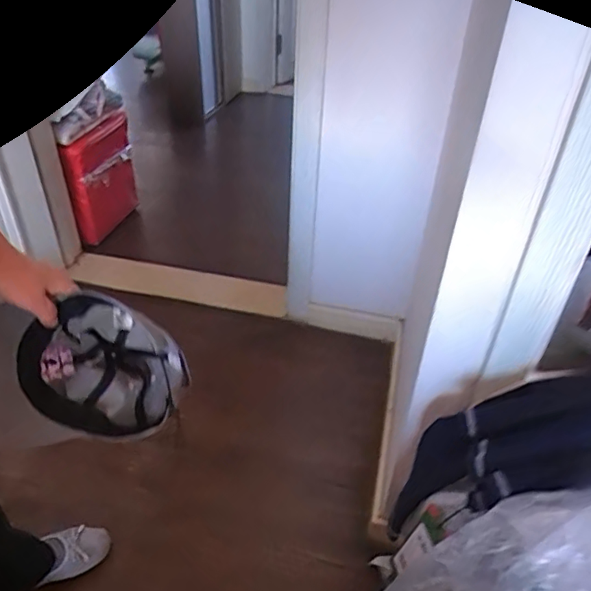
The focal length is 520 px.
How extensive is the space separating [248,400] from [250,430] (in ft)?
0.311

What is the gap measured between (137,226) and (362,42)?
1.185m

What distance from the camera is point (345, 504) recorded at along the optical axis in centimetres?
103.6

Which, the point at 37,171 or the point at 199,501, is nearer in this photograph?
the point at 199,501

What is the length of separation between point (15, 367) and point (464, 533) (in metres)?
0.501

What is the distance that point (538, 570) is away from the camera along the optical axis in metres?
0.422

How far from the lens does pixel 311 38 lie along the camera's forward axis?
1053 mm

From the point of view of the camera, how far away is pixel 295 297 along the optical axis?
1435 mm

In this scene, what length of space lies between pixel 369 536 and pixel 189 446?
1.354ft

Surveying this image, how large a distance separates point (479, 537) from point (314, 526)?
0.604 meters

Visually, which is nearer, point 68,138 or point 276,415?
point 276,415

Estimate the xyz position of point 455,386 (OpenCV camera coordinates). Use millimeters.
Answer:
(231, 131, 744)

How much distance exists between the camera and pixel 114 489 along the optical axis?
1.031 metres

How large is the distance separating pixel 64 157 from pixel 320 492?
1197 mm

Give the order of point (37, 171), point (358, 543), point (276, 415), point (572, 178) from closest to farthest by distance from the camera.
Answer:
point (572, 178) → point (358, 543) → point (276, 415) → point (37, 171)

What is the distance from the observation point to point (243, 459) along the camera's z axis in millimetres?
1115

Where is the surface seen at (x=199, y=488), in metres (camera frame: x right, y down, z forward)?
(-0.194, 0.392, 1.046)

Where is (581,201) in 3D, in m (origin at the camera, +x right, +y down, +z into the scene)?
(0.257, -0.084, 0.464)

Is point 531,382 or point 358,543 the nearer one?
point 531,382

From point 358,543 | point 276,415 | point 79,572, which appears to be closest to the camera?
point 79,572

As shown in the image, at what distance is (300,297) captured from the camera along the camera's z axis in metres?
1.417

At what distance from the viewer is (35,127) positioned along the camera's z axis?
4.615 ft

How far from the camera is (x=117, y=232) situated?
1.850 meters
